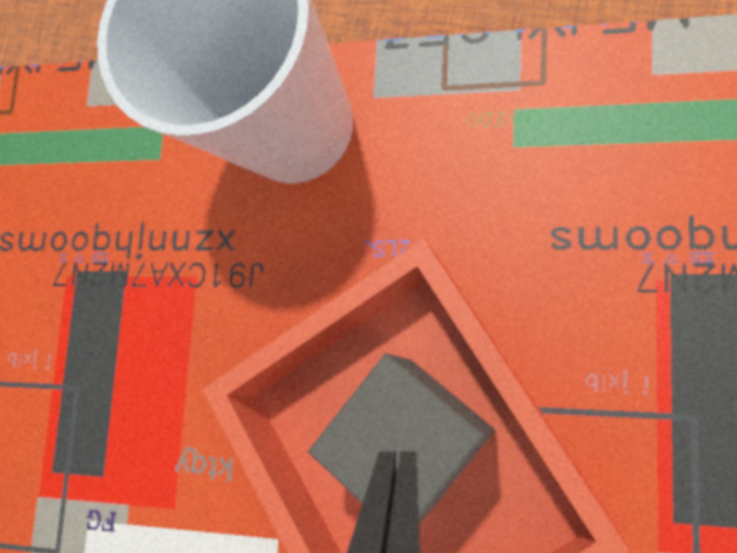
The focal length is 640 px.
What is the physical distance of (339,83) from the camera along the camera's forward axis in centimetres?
25.3

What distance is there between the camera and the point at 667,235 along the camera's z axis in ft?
0.770

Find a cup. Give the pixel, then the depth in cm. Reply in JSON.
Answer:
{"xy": [224, 50], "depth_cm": 26.5}

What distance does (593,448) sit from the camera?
22.9cm

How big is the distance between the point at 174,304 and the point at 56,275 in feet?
0.206

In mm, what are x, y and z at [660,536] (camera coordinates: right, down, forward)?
(103, 92, 217)

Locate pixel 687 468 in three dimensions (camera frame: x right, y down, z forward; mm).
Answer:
(114, 68, 219)

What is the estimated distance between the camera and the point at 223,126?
0.203 metres

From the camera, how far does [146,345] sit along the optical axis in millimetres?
289

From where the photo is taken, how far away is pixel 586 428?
231 millimetres

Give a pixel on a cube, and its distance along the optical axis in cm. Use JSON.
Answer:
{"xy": [401, 425], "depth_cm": 20.5}

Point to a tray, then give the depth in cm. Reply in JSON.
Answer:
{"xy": [485, 515], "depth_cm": 23.3}

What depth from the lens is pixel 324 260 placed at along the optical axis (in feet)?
0.893

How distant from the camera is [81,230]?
30.9cm
